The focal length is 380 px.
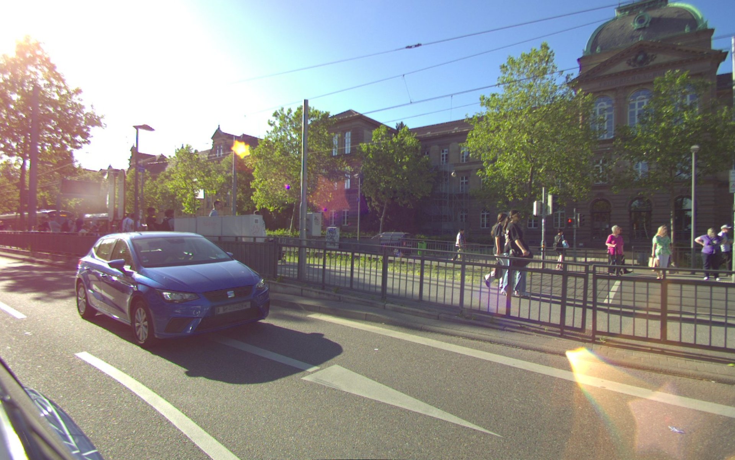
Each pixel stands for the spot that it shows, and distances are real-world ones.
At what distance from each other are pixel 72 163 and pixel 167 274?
208 ft

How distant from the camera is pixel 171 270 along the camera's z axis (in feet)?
17.8

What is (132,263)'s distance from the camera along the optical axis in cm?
543

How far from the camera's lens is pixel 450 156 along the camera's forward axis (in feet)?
184

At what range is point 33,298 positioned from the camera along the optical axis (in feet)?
27.6

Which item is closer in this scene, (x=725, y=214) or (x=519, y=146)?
(x=519, y=146)

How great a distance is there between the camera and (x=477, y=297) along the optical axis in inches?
299

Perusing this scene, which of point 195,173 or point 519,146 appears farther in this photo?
point 195,173

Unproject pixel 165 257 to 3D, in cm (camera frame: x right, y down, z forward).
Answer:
(-347, 49, 675)

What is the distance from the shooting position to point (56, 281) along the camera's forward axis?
1126cm

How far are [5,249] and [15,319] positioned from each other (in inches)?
820

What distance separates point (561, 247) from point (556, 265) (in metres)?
12.4

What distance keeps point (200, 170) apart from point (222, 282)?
98.3ft

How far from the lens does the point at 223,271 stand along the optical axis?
5737mm

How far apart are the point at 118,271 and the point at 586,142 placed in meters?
26.1

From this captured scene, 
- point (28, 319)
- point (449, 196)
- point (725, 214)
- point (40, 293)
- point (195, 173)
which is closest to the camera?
point (28, 319)

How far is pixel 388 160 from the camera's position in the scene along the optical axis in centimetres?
3322

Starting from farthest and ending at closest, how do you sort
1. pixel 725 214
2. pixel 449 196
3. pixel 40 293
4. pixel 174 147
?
1. pixel 449 196
2. pixel 725 214
3. pixel 174 147
4. pixel 40 293

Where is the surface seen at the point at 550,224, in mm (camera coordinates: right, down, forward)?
(23662, -566, 47830)

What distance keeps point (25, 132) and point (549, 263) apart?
97.5ft

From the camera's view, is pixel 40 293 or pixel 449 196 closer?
pixel 40 293

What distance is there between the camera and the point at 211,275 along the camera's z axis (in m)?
5.43

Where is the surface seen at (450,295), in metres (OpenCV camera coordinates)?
(1.80, 1.31, 7.72)
